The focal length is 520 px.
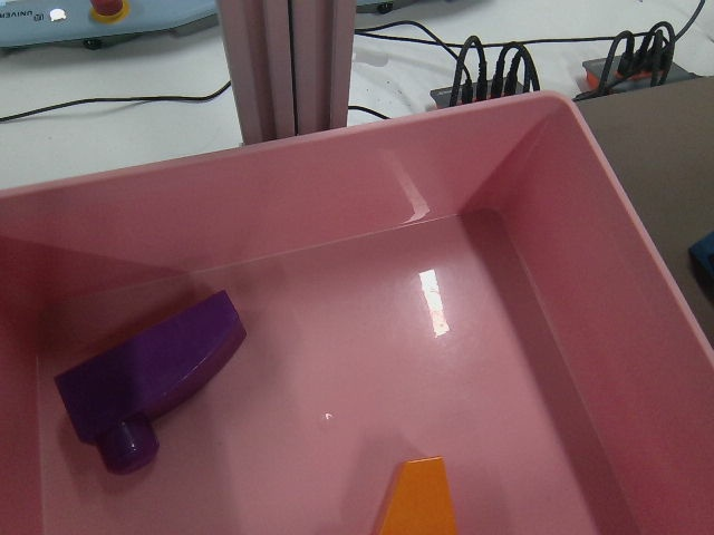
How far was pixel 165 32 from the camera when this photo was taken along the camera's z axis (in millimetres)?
553

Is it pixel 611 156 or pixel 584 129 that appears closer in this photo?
pixel 584 129

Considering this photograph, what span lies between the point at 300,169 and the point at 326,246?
8.0 centimetres

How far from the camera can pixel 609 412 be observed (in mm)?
287

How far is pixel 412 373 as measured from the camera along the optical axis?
306 mm

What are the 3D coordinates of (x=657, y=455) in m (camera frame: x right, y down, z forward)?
(0.150, 0.092, 0.258)

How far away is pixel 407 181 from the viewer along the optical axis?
30.4cm

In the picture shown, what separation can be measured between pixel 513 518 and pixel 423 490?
2.52 inches

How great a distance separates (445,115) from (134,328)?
0.214 metres

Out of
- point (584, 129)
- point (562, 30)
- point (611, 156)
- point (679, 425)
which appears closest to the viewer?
point (679, 425)

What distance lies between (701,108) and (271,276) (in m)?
0.369

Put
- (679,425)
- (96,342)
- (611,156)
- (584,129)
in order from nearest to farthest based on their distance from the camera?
(679,425)
(584,129)
(96,342)
(611,156)

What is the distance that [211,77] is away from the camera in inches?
20.99

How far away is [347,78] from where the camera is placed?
275 mm

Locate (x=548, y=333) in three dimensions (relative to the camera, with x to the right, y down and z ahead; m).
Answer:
(0.119, 0.039, 0.323)

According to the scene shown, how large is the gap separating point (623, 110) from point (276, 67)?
0.296m

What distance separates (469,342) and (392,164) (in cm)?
11.8

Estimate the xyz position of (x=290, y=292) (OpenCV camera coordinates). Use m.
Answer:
(-0.042, 0.014, 0.323)

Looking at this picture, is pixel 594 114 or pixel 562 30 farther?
pixel 562 30

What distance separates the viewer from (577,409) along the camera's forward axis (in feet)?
1.000

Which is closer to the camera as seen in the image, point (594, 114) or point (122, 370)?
point (122, 370)

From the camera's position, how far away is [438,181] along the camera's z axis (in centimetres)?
31.3

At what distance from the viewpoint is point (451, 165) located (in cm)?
30.1
